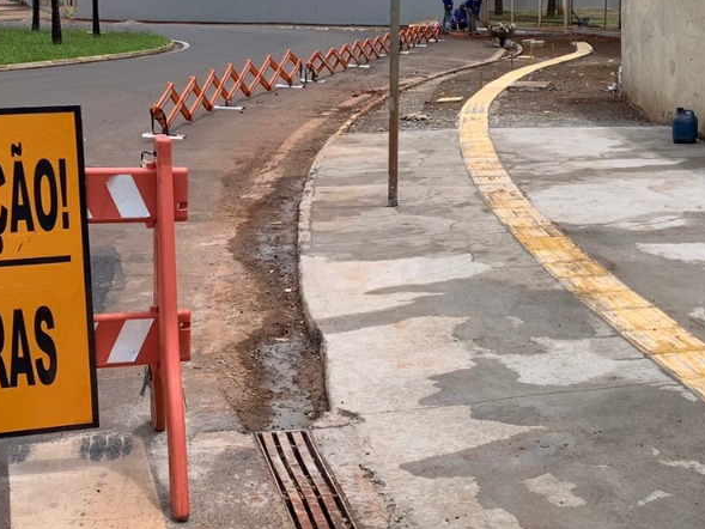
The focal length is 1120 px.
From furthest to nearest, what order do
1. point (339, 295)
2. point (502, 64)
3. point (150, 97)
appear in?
point (502, 64) → point (150, 97) → point (339, 295)

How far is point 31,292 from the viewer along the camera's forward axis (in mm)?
4268

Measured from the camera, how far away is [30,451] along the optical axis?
15.4 feet

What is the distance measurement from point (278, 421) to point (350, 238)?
298 centimetres

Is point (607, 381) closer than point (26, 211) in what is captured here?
No

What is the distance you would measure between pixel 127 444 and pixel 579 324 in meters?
2.46

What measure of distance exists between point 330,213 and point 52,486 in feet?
15.3

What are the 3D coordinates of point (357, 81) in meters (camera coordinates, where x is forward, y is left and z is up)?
(21.56, -0.10, 3.56)

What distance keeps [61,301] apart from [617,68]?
63.3ft

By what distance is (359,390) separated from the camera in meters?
5.14

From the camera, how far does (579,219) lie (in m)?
8.24

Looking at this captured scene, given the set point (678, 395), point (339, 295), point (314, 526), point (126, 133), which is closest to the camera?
point (314, 526)

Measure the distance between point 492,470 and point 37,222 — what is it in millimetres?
1949

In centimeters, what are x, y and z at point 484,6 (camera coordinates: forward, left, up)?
(3871, -466, 913)

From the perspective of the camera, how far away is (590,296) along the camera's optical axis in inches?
250

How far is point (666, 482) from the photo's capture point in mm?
4162

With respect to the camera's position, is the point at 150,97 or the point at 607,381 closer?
the point at 607,381

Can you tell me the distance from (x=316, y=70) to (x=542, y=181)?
13.1 meters

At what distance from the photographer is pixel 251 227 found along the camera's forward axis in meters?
9.08

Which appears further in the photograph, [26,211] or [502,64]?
[502,64]

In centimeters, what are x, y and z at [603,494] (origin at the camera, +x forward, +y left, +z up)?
(409, -92, -84)

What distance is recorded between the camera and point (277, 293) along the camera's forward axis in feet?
23.4

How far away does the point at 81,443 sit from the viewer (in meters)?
4.76
